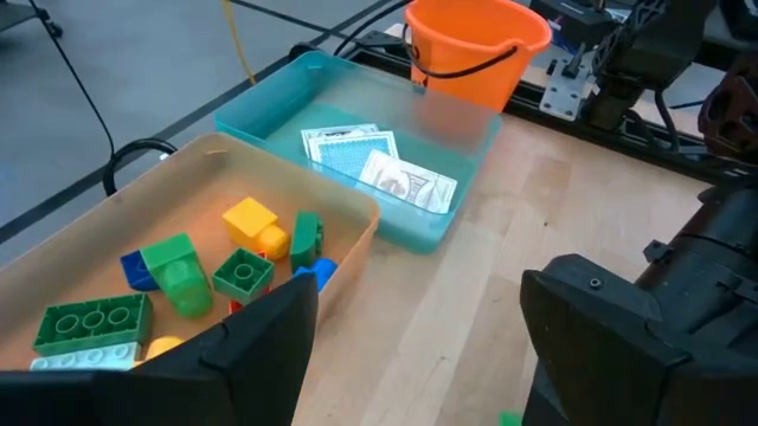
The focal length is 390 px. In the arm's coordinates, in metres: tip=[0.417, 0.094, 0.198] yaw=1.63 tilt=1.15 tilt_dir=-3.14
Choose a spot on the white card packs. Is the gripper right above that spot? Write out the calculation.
White card packs: pixel (379, 160)
Spot straight below the gripper: below the picture
Gap right in the picture ≈ 0.003 m
Gap up in the picture ≈ 0.246 m
Picture right, in the arm's axes = (cos(yaw), sin(yaw)) = (cos(1.63), sin(1.63)) = (-0.059, 0.998)
Picture up, in the arm's axes = (-sin(yaw), cos(yaw)) = (-0.998, -0.059)
Move = gap right × picture right + gap up × picture up = 0.003 × (-0.059, 0.998) + 0.246 × (-0.998, -0.059) = (-0.246, -0.012) m
Target = tip + move = (0.417, 0.094) + (-0.246, -0.012) = (0.171, 0.082) m
Distance to move = √((-0.246)² + (-0.012)²) = 0.246 m
Lined up (within 0.02 m)? 0.246 ≥ 0.02, so no
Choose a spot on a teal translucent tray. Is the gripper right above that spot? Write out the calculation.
Teal translucent tray: pixel (267, 99)
Spot straight below the gripper: below the picture
Gap right in the picture ≈ -0.127 m
Gap up in the picture ≈ 0.336 m
Picture right, in the arm's axes = (cos(yaw), sin(yaw)) = (cos(1.63), sin(1.63)) = (-0.059, 0.998)
Picture up, in the arm's axes = (-sin(yaw), cos(yaw)) = (-0.998, -0.059)
Move = gap right × picture right + gap up × picture up = -0.127 × (-0.059, 0.998) + 0.336 × (-0.998, -0.059) = (-0.328, -0.147) m
Target = tip + move = (0.417, 0.094) + (-0.328, -0.147) = (0.089, -0.053) m
Distance to move = √((-0.328)² + (-0.147)²) = 0.359 m
Lined up (within 0.02 m)? 0.359 ≥ 0.02, so no
